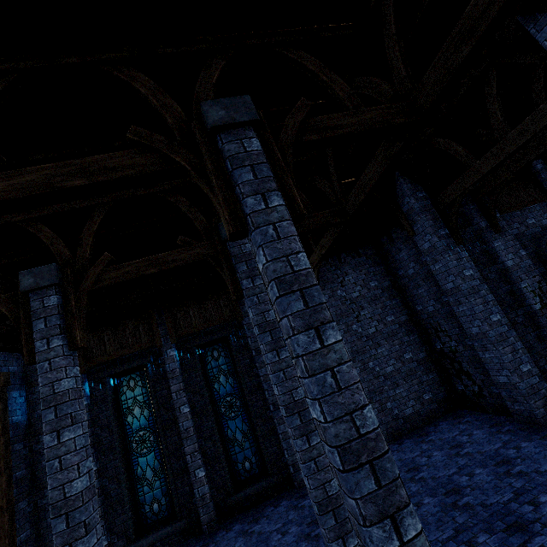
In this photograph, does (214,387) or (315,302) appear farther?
(214,387)

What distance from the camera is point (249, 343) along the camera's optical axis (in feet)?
33.3

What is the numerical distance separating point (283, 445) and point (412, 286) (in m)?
7.56

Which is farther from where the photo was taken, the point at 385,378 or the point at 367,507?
the point at 385,378

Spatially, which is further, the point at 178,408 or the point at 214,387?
the point at 214,387

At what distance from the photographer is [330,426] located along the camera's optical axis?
2.44 meters

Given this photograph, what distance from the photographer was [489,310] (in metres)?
8.14

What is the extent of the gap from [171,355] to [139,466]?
3.56 metres

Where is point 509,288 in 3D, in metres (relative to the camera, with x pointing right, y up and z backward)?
(7.62, -0.48, -8.82)

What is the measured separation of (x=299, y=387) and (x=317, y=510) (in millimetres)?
2001

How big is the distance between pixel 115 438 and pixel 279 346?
7192mm

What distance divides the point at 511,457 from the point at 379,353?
458 cm

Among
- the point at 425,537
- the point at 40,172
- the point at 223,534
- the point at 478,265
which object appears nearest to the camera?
the point at 425,537

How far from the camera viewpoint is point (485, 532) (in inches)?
192

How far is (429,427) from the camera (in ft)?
31.6

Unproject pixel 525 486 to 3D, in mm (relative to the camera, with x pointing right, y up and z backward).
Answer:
(5094, -4316, -5535)

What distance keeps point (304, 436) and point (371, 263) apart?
27.9 ft

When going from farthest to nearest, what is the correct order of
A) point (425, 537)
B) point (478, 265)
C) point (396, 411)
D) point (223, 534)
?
point (396, 411)
point (478, 265)
point (223, 534)
point (425, 537)

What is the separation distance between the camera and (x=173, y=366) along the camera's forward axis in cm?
956

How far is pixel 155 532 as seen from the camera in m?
8.16

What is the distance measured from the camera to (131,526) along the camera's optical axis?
8.11 meters

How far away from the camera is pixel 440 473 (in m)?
6.95

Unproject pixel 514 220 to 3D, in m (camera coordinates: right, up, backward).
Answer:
(8.63, 1.91, -9.80)
